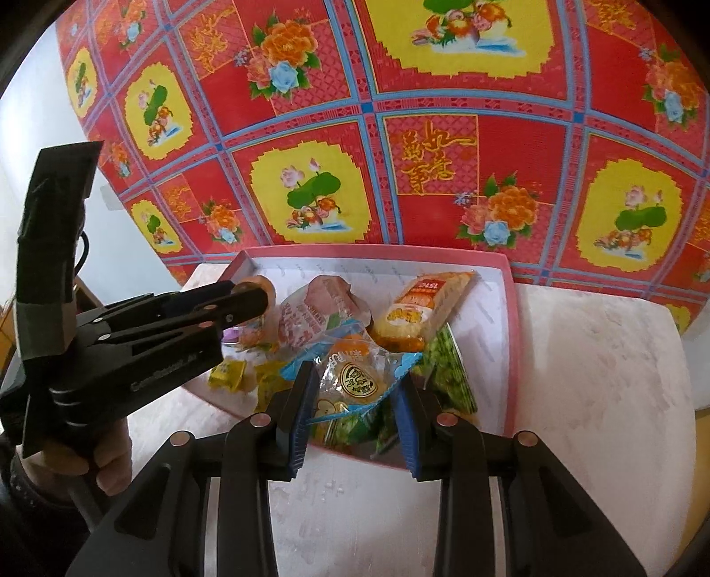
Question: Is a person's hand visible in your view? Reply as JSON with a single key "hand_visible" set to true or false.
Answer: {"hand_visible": true}

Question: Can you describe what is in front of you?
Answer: A box with a pink rim and a pale inside sits on a whitish surface, holding an assortment of wrapped snacks. Behind it is a bright red patterned covering with flowers and yellow panels. A black gripper held by a person is at the left, and two dark jaws reach in from the bottom of the view.

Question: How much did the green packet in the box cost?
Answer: Can't tell from the photo.

Question: How far off is the blue-edged pastry packet located at [355, 381] from whoever took this picture in inches? Round it.
Answer: about 4 inches

Question: Range to the point at [255, 137] in inches? Round it.
Answer: about 8 inches

